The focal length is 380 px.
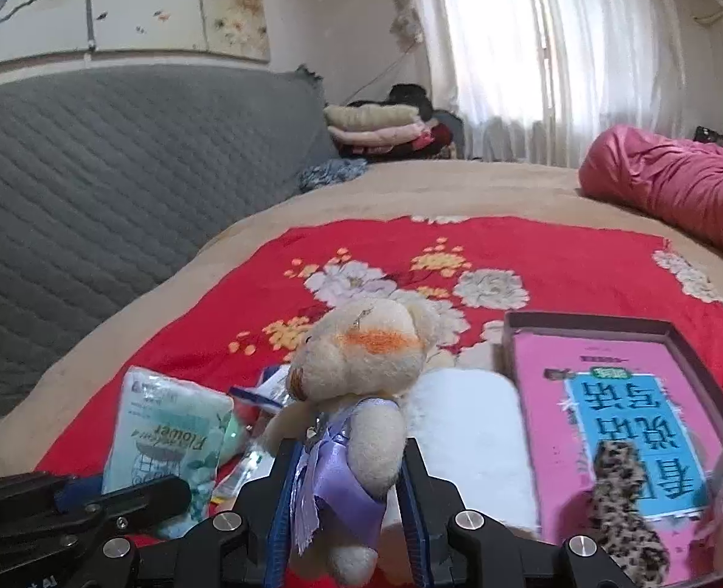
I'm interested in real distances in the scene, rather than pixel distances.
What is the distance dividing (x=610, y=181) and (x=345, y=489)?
3.969 feet

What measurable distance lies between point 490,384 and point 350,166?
5.016ft

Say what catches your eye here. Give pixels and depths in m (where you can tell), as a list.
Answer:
- cream teddy bear [358,373]: 0.113 m
- tissue pack [163,440]: 0.135 m
- leopard-print toy [626,519]
- white fluffy roll [467,446]: 0.184 m

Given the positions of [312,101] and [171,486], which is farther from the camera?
[312,101]

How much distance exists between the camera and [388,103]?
2.311 metres

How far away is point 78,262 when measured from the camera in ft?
1.861

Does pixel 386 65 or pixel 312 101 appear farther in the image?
pixel 386 65

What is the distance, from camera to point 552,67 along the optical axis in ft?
7.066

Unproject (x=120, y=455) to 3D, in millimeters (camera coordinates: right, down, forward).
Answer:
(-102, 64, 124)

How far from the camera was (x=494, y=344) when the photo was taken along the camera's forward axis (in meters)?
0.389

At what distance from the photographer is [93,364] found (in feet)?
1.474

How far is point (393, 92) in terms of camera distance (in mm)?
2595

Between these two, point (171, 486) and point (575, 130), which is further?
point (575, 130)

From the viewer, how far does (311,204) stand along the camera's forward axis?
44.49 inches

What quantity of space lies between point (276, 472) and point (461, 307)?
41.7cm

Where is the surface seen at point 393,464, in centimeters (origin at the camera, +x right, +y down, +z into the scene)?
(0.9, 4.8, 9.8)

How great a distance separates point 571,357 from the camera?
1.119ft

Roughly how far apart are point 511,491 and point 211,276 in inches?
26.21
